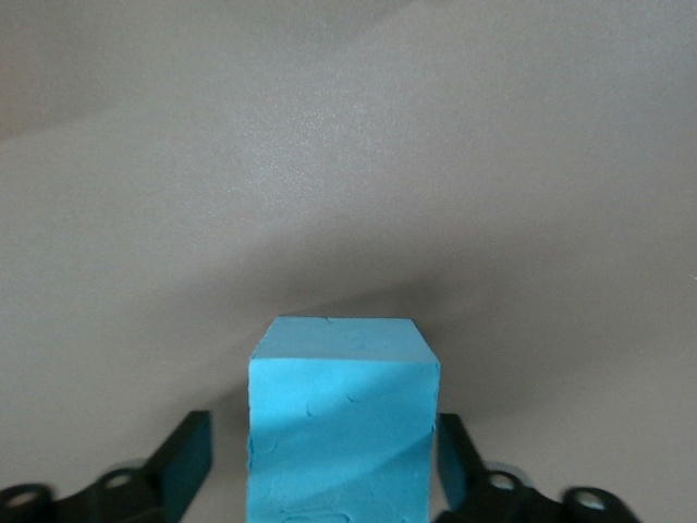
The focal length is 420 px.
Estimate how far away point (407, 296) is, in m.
0.189
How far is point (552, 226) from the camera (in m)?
0.188
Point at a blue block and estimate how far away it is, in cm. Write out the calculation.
Location: (344, 387)
Opposite edges: (250, 419), (433, 422)
Apparent size = sqrt((433 - 250)^2 + (422 - 419)^2) = 183 px
Actual size ≈ 5.8 cm
Distance from the camera = focal length * actual size / apparent size = 420 * 5.8 / 183 = 13.3 cm
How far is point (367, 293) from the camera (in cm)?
18.8
